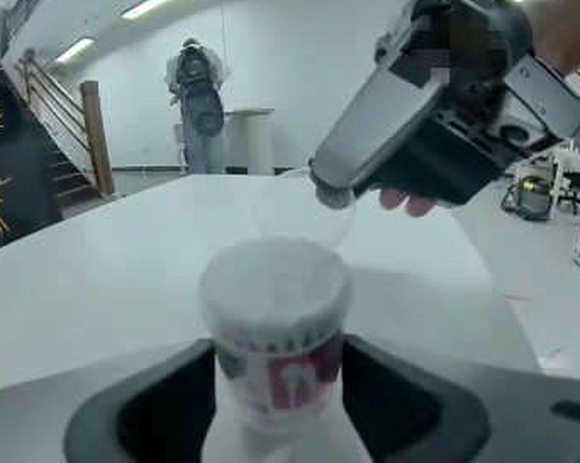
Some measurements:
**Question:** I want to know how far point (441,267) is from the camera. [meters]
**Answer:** Approx. 0.243 meters

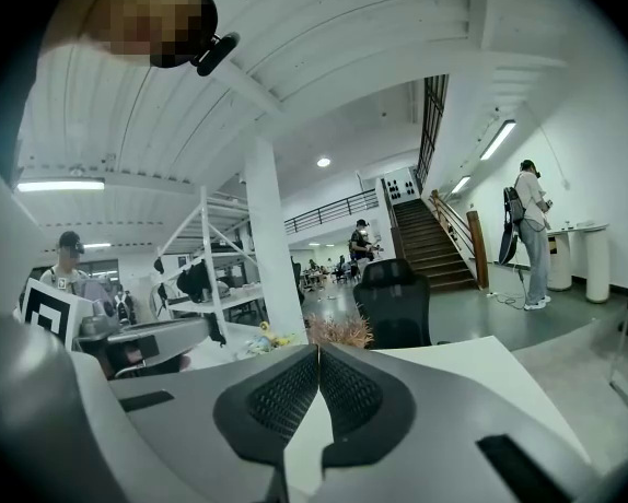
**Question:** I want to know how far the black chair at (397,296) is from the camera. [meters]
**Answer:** Approx. 0.969 meters

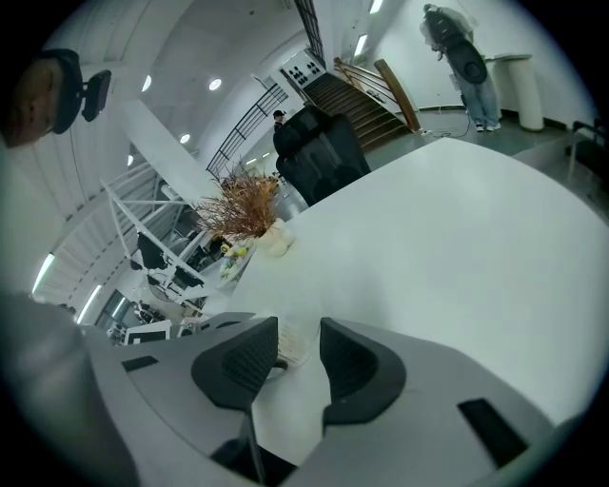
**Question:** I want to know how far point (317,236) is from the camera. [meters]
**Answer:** Approx. 0.359 meters

